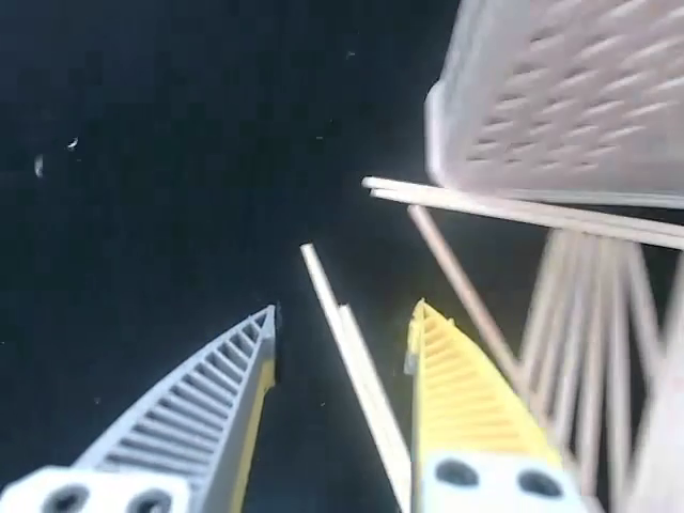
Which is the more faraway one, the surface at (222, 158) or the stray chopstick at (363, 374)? surface at (222, 158)
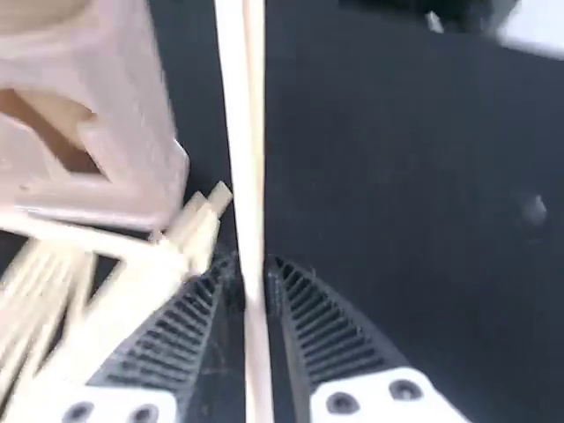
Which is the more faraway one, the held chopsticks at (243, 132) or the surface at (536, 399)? surface at (536, 399)
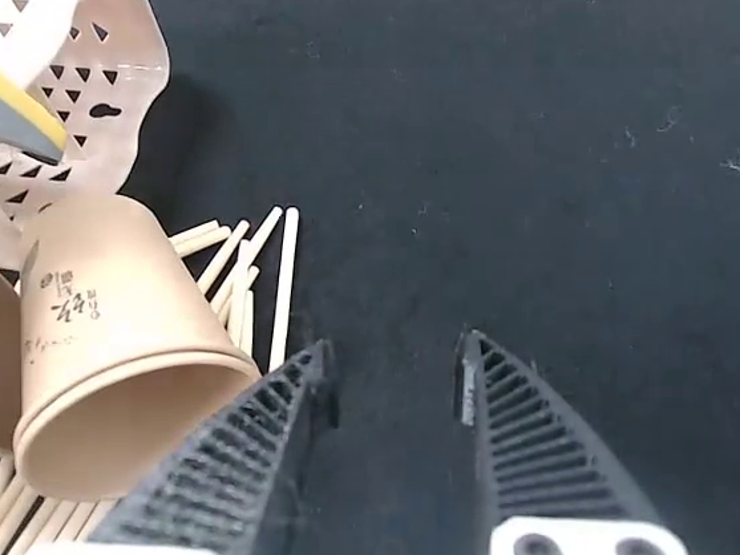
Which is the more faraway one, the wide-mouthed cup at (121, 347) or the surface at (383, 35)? surface at (383, 35)
